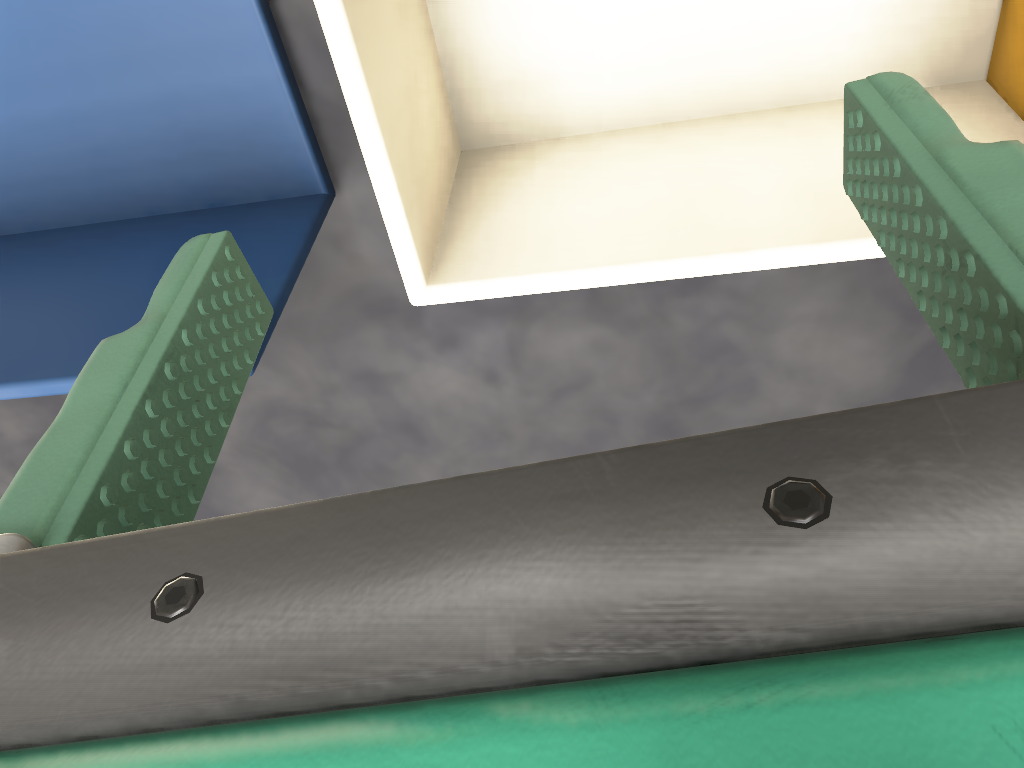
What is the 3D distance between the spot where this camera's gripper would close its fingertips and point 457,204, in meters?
0.096

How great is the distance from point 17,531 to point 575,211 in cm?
16.2

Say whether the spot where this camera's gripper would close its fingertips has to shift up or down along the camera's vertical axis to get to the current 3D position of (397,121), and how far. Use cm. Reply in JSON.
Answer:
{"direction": "up", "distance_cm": 3.1}

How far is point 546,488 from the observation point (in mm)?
66

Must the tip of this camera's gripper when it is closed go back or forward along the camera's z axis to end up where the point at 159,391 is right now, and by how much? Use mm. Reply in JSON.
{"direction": "back", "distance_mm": 28}

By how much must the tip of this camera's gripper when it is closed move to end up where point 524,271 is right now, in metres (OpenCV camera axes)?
(0.000, 0.004, 0.058)

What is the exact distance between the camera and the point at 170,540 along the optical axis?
0.240 ft

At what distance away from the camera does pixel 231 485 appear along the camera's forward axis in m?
0.408

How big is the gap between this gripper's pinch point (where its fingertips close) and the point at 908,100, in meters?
0.064

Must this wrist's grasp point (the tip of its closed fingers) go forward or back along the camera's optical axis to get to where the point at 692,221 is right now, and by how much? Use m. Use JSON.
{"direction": "forward", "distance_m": 0.062}

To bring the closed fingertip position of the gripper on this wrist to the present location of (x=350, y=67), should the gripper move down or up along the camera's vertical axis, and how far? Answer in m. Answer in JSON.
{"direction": "up", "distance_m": 0.035}

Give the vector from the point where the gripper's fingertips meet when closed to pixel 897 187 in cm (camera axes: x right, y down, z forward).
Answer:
(5.2, 0.4, -3.3)

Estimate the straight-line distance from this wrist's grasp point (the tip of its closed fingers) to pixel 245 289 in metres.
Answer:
0.056

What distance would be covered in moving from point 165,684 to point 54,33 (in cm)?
25.8

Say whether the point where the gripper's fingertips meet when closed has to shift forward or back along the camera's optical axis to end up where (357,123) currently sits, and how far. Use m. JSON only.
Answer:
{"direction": "forward", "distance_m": 0.031}

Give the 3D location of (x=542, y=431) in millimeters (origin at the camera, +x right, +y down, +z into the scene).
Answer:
(14, 21, 367)

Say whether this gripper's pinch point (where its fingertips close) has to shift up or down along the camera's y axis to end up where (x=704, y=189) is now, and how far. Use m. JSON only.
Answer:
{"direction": "up", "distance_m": 0.021}

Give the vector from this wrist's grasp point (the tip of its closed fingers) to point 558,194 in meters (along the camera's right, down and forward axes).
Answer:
(0.010, -0.022, 0.085)

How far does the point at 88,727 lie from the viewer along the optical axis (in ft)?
0.200

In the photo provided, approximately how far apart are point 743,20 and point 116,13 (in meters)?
0.187
